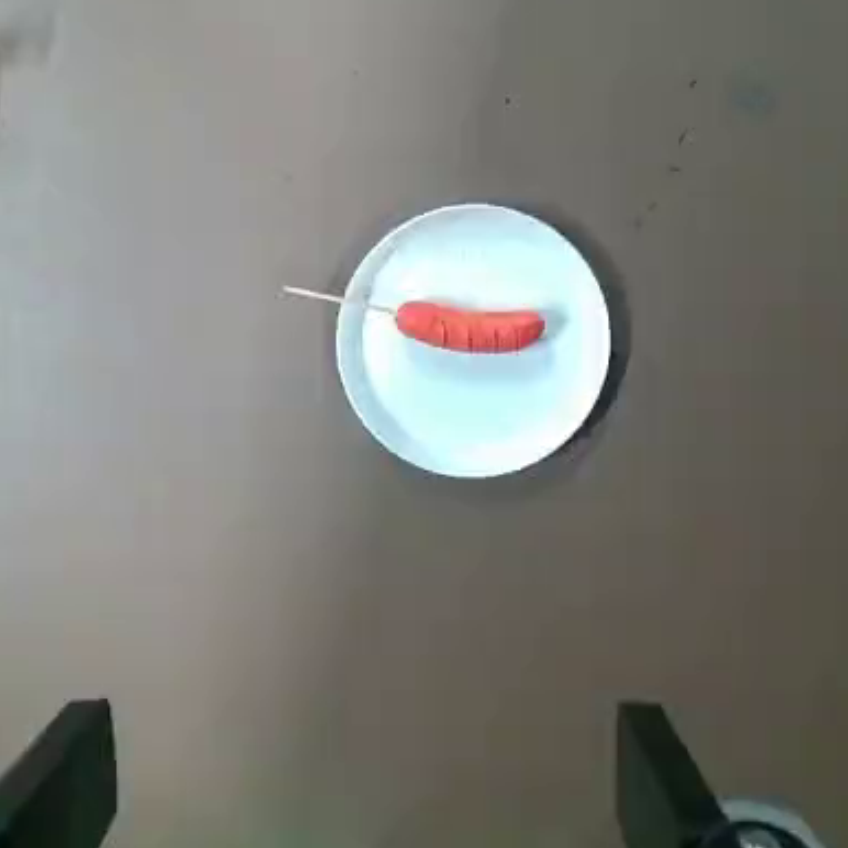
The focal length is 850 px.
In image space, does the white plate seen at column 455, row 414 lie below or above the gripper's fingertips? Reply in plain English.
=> The white plate seen at column 455, row 414 appears above the gripper's fingertips in the shot.
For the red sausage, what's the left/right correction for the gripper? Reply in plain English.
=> Maybe 2.3 cm right.
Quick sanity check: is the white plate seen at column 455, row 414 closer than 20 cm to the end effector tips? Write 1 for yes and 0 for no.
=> 0
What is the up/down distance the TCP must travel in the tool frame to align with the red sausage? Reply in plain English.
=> It's 6.4 cm up.
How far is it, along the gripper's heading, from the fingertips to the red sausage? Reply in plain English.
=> About 41.4 cm, forward only.
